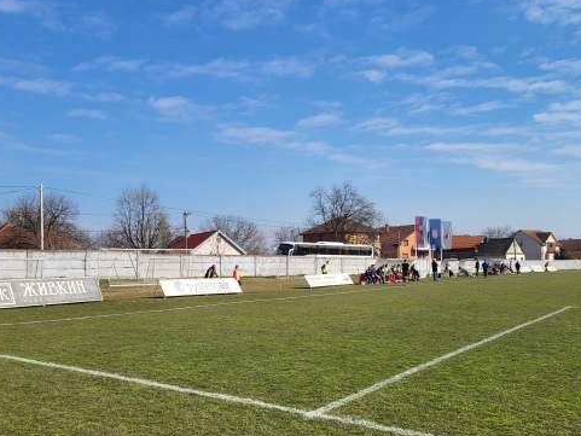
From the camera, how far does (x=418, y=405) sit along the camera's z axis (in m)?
5.90

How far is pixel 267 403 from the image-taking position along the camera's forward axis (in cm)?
605

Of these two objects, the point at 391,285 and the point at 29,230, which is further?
the point at 29,230

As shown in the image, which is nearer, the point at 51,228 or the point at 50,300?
the point at 50,300

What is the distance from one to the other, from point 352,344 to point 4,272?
31.3 meters

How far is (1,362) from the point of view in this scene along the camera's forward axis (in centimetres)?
891

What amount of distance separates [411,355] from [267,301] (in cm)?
1376

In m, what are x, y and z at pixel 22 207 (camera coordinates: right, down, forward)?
(-37.47, -1.41, 72.63)

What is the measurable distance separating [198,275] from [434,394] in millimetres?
40335

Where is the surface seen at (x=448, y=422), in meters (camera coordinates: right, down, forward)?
(1.68, 2.18, 5.26)

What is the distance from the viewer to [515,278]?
46.5 m

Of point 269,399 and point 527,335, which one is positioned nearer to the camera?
point 269,399

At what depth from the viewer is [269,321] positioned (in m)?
14.6

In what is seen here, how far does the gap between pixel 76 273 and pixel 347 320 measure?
94.9ft

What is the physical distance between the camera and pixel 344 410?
18.9ft

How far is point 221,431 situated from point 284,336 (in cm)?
656

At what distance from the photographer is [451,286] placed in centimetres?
3257

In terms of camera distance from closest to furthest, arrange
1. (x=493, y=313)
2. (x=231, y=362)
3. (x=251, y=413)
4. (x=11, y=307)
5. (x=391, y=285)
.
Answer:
1. (x=251, y=413)
2. (x=231, y=362)
3. (x=493, y=313)
4. (x=11, y=307)
5. (x=391, y=285)

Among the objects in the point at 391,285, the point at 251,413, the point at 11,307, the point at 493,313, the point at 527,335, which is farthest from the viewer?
the point at 391,285

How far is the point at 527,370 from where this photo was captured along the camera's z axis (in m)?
7.79

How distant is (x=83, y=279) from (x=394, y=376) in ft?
60.6

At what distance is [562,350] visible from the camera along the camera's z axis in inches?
373

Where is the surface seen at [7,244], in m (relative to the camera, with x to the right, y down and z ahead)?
(-36.24, 3.51, 66.50)
